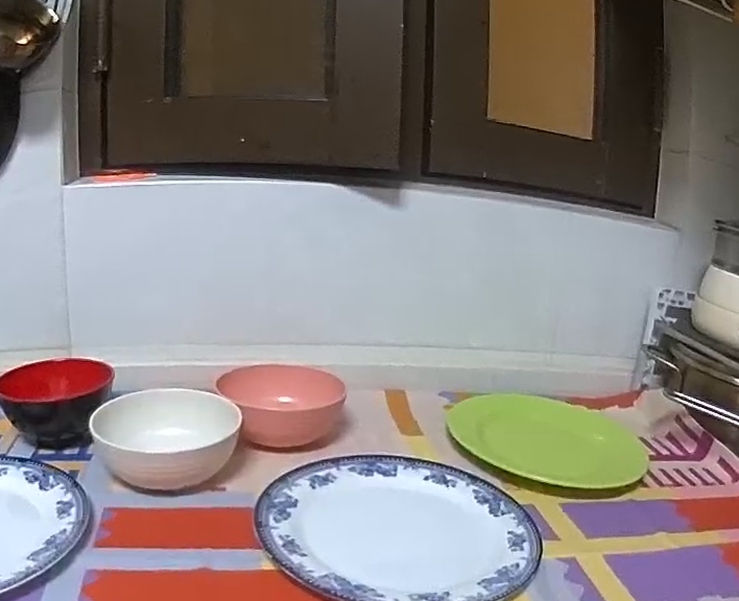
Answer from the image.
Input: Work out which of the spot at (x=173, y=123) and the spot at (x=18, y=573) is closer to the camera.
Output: The spot at (x=18, y=573).
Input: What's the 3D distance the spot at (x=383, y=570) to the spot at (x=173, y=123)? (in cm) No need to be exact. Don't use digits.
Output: Fifty centimetres.
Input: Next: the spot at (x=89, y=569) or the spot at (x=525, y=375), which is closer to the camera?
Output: The spot at (x=89, y=569).
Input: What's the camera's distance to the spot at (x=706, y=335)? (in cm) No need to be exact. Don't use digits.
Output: Sixty-nine centimetres.
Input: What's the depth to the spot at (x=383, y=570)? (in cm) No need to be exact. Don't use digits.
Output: Forty centimetres.
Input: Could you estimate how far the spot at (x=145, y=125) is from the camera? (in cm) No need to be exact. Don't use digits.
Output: Sixty-six centimetres.
